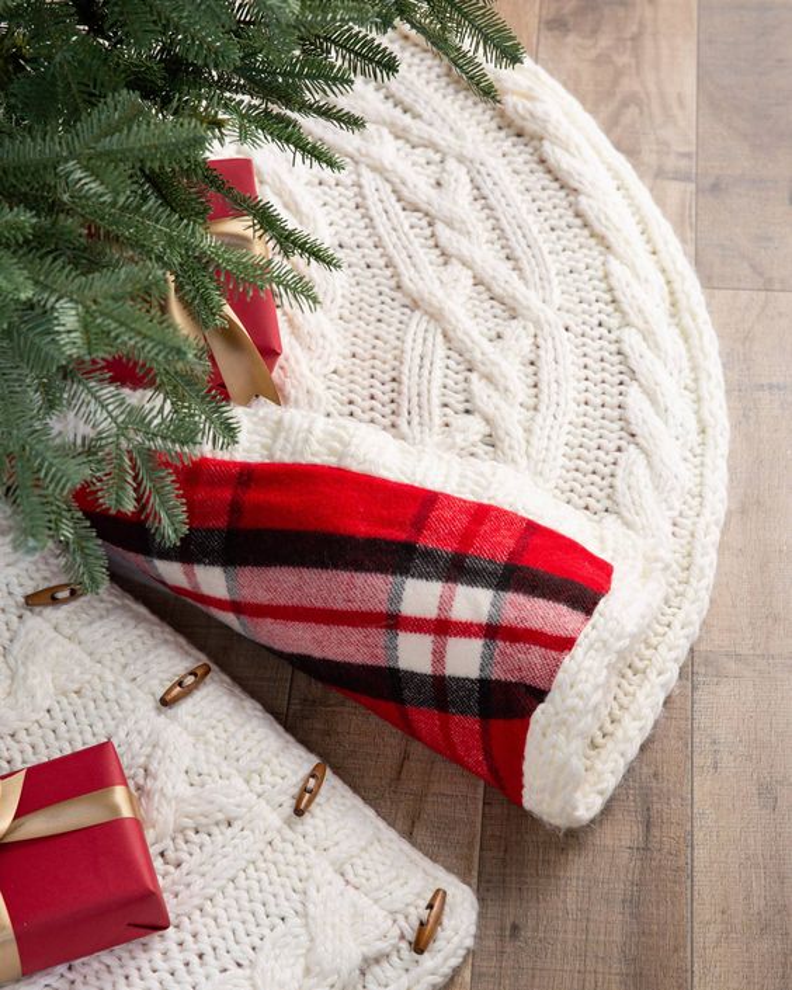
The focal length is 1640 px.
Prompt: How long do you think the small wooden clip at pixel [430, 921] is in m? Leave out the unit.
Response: 0.05

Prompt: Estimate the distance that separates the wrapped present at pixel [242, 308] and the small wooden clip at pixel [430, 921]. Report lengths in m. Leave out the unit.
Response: 0.50

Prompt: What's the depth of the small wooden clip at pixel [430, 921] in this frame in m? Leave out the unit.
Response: 1.24

